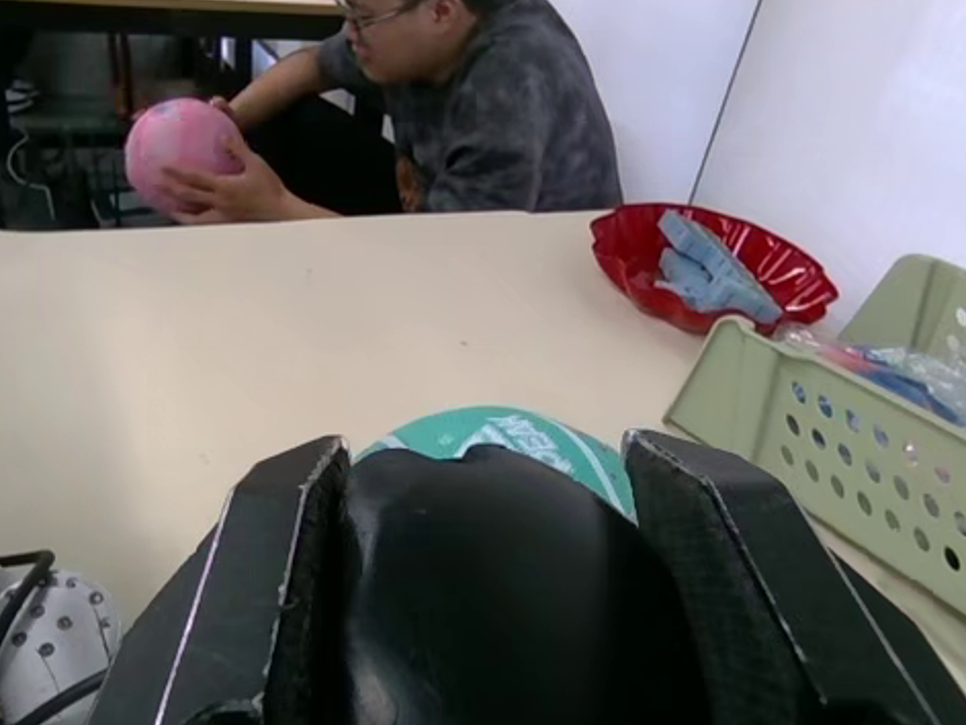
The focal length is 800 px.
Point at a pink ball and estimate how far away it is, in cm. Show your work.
Location: (185, 134)
Endpoints: (130, 178), (231, 119)
Span in the image = sqrt((231 - 130)^2 + (178 - 119)^2) = 117 px
Physical span: about 16.8 cm
Distance from the camera = focal length * physical span / span in the image = 800 * 16.8 / 117 = 114.9 cm
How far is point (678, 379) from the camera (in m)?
0.66
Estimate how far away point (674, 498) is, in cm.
8.0
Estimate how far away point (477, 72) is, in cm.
102.8
